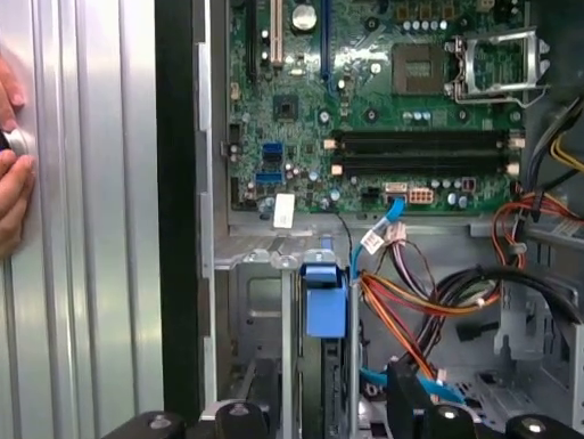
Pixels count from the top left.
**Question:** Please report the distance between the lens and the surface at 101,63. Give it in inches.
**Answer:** Close to 16 in.

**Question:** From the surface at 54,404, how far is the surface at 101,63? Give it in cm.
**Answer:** Approximately 32 cm.

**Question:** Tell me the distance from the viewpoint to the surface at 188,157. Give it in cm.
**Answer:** The depth is 23 cm.

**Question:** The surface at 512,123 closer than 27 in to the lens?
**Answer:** Yes

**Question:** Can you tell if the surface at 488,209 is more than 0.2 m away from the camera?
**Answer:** Yes

